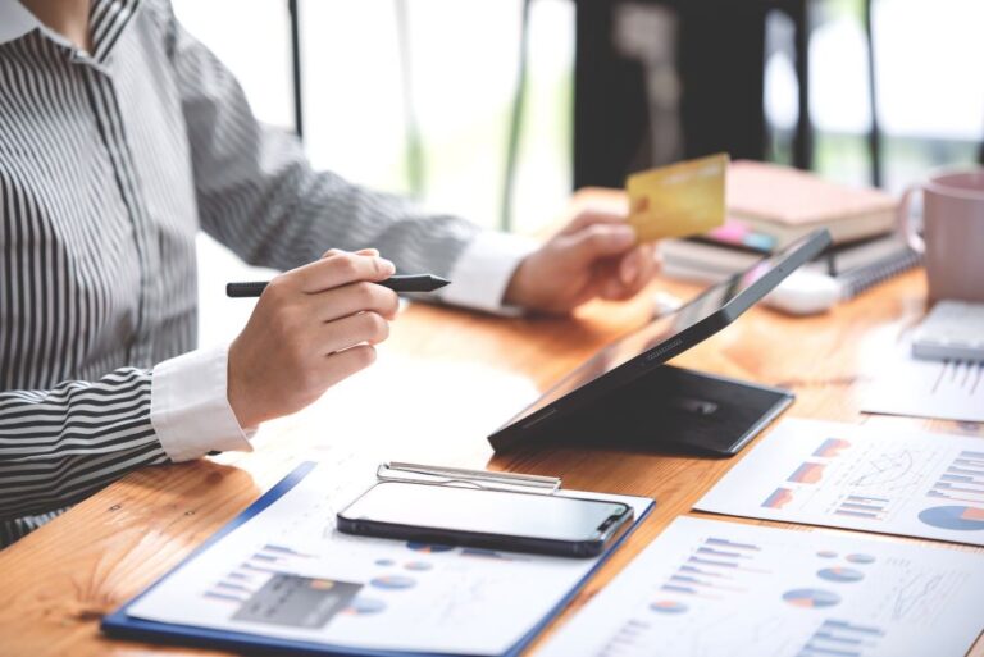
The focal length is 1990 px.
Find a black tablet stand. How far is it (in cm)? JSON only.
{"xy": [674, 414], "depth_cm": 118.9}
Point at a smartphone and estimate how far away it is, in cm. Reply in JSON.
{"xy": [487, 518], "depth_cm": 102.0}
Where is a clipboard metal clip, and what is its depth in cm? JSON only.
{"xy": [467, 478], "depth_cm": 107.2}
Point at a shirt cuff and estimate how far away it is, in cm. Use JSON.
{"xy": [195, 406], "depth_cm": 113.3}
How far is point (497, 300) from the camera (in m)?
1.437
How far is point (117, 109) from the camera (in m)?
1.365
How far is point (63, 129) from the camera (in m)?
1.314
